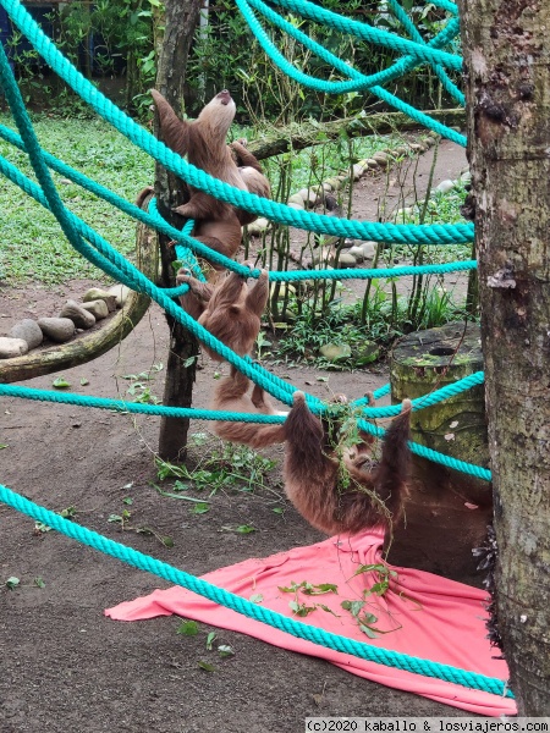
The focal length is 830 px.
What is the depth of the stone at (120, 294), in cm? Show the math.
Edge pixels: (128, 287), (117, 306)
Physical size ≈ 19.4 cm
Apparent size = sqrt((128 - 117)^2 + (306 - 287)^2) = 22 px
Distance = focal length * physical size / apparent size = 830 * 19.4 / 22 = 731.9 cm
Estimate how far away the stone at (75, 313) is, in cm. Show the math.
Edge pixels: (63, 306), (93, 326)
Physical size ≈ 29.9 cm
Apparent size = sqrt((93 - 63)^2 + (326 - 306)^2) = 36 px
Distance = focal length * physical size / apparent size = 830 * 29.9 / 36 = 689.4 cm
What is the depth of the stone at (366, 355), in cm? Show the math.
Edge pixels: (352, 353), (379, 353)
Physical size ≈ 21.3 cm
Apparent size = 379 - 352 = 27 px
Distance = focal length * physical size / apparent size = 830 * 21.3 / 27 = 654.8 cm
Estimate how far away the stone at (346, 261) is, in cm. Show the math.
Edge pixels: (337, 262), (357, 262)
Physical size ≈ 19.2 cm
Apparent size = 357 - 337 = 20 px
Distance = focal length * physical size / apparent size = 830 * 19.2 / 20 = 796.8 cm
